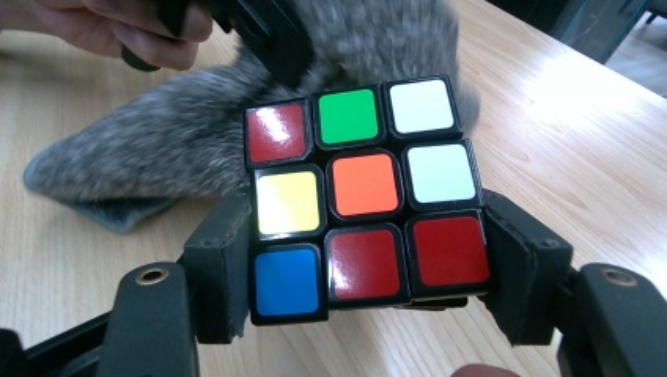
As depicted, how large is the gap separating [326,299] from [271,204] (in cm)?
2.8

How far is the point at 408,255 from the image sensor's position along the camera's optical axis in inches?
3.18

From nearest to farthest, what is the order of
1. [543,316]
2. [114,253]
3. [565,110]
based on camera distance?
[543,316], [114,253], [565,110]

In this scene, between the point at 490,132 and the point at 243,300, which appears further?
the point at 490,132

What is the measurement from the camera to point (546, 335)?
7.1cm

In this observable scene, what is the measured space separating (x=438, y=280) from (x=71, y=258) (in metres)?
0.172

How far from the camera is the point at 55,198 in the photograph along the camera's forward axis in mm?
165

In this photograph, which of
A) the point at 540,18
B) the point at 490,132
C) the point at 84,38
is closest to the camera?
the point at 84,38

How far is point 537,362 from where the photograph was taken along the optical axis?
0.157 metres

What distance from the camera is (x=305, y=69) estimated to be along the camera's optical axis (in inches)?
5.36

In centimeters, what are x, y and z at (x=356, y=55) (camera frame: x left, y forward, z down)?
(-0.9, 13.3, -5.2)

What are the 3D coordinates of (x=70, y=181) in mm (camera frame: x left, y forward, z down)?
(121, 156, -3)

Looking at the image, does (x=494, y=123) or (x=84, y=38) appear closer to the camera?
(x=84, y=38)

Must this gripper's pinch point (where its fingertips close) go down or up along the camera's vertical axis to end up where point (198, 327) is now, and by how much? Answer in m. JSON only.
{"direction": "down", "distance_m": 0.022}

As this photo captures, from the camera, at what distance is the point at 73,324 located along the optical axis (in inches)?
5.64

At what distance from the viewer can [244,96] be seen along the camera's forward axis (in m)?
0.154

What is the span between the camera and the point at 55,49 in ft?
0.935

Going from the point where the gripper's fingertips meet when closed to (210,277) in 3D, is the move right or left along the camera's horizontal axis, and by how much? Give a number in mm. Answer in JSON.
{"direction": "left", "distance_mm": 33}

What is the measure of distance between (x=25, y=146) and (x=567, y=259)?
0.901 ft

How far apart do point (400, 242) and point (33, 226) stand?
0.623ft

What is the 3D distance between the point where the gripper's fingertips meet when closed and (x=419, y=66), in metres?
0.067

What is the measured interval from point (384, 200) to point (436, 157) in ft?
0.057

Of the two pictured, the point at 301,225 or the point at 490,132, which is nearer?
the point at 301,225

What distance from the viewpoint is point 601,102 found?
0.342 m

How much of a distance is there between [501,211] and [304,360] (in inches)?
4.20

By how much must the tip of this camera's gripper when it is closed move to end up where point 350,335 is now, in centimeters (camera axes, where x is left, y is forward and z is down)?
(0.1, 4.2, 6.0)

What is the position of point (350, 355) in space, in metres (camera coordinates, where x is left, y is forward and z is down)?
(-0.008, 0.149, 0.073)
